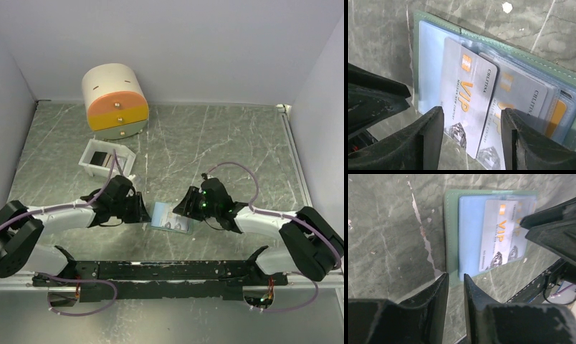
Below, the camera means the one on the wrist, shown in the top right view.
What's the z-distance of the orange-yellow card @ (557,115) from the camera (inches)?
From the viewpoint of this photo, the orange-yellow card @ (557,115) is 5.2 inches away.

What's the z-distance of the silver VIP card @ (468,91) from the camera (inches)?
From the viewpoint of this photo, the silver VIP card @ (468,91) is 6.9 inches away.

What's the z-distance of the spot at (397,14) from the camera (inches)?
From the viewpoint of this photo, the spot at (397,14) is 9.4 inches away.

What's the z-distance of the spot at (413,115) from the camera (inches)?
From the viewpoint of this photo, the spot at (413,115) is 10.8 inches away.

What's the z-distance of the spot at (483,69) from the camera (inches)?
From the viewpoint of this photo, the spot at (483,69) is 6.3 inches away.

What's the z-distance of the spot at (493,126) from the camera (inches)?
From the viewpoint of this photo, the spot at (493,126) is 6.5 inches away.

